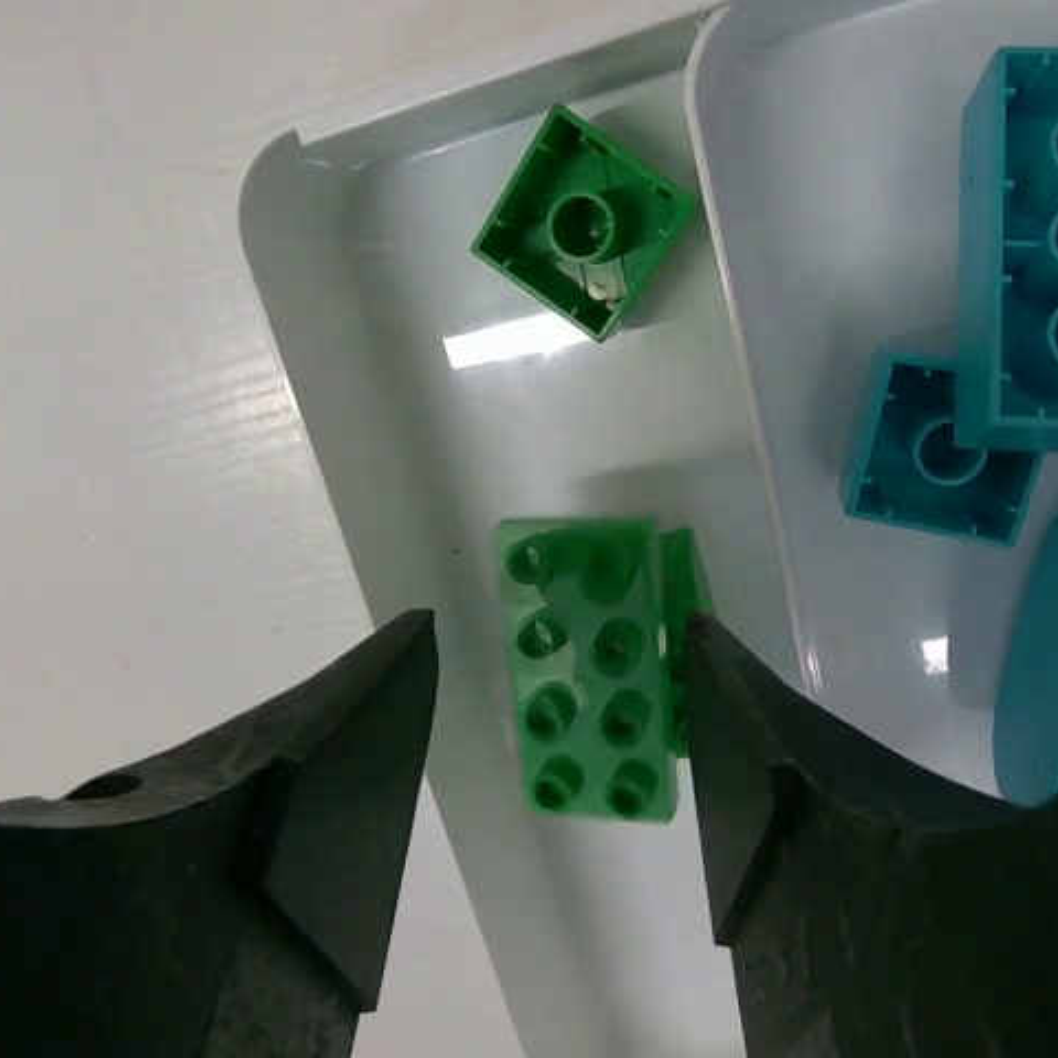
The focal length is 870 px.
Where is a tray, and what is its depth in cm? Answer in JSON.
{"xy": [823, 104], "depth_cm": 16.5}
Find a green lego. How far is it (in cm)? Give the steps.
Pixel: (578, 583)
Edges: (575, 521), (596, 815)
Span in the image = √((596 - 575)² + (815 - 521)²) = 295 px
True span ≈ 5.8 cm
Distance = focal length · true span / span in the image = 870 · 5.8 / 295 = 17.1 cm
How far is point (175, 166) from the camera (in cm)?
20.0
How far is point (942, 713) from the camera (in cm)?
19.7
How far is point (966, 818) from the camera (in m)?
0.067
